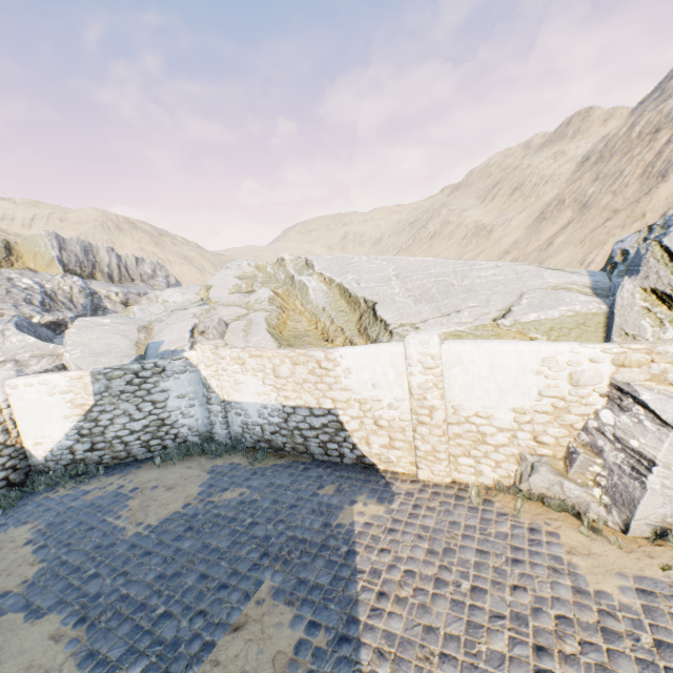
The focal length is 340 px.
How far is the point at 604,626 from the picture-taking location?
416cm

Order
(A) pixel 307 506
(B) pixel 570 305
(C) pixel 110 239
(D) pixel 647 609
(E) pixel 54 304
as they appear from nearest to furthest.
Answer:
(D) pixel 647 609 < (A) pixel 307 506 < (B) pixel 570 305 < (E) pixel 54 304 < (C) pixel 110 239

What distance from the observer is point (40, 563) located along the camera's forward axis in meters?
6.54

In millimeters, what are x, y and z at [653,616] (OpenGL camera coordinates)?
(3949, -3491, -4191)

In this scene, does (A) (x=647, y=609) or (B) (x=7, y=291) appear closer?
(A) (x=647, y=609)

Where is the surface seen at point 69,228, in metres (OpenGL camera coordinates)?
(-53.42, 21.60, -67.44)

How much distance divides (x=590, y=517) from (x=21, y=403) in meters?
13.7

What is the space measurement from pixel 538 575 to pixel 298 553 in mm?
3781

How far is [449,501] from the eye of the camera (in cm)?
669

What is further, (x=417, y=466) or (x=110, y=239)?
(x=110, y=239)

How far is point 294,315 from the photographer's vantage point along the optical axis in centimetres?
1441

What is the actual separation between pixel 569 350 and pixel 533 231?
5241cm

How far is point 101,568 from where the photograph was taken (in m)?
6.20

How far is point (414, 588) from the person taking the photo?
4.98 meters

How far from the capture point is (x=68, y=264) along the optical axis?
85.4ft

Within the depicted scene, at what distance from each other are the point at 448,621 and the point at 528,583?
135 cm

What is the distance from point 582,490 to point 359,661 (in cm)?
451

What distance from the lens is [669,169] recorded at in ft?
117

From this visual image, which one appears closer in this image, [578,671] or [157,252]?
[578,671]

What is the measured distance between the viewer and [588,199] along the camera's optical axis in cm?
4481

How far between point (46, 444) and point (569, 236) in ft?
163

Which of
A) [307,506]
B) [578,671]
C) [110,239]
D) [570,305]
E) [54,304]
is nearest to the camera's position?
[578,671]

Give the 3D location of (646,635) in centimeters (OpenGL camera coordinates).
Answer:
(369, -356, -401)
